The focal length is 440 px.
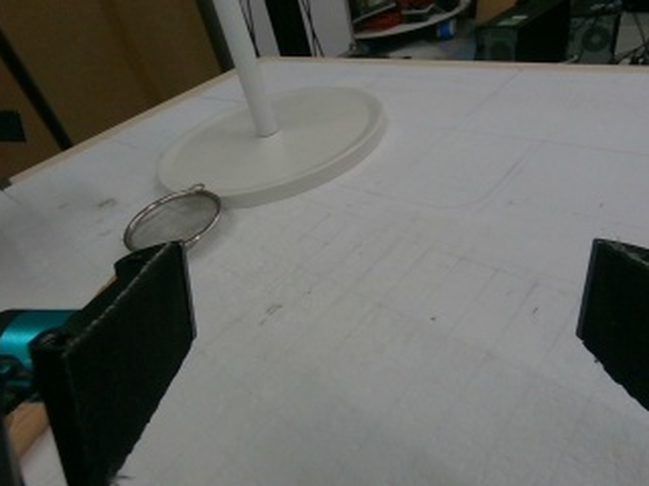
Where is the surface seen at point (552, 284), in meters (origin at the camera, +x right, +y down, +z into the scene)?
(0.106, 0.019, 0.201)

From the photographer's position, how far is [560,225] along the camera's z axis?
23.0 cm

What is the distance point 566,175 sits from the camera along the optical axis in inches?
10.37

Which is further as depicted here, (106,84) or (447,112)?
(106,84)

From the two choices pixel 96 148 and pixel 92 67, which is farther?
pixel 92 67

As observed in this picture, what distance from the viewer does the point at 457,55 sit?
239.7cm

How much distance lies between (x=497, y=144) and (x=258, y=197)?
0.176 metres

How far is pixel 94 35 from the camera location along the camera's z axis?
171.6 cm

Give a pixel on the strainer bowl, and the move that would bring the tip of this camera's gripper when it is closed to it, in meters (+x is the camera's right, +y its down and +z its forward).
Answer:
[175,219], offset (-0.123, -0.024, 0.219)

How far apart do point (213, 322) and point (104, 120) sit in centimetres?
190.0

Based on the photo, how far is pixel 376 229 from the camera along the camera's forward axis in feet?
0.878

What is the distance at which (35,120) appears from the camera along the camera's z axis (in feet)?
5.564

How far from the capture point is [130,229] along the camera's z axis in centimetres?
31.9

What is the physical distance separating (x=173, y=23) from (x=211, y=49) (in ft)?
0.652

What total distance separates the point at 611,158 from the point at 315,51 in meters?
1.489

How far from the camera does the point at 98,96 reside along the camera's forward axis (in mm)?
1799

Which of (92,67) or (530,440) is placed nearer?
(530,440)

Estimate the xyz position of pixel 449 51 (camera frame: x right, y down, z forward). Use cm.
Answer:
(71.3, -109.2, 248.0)
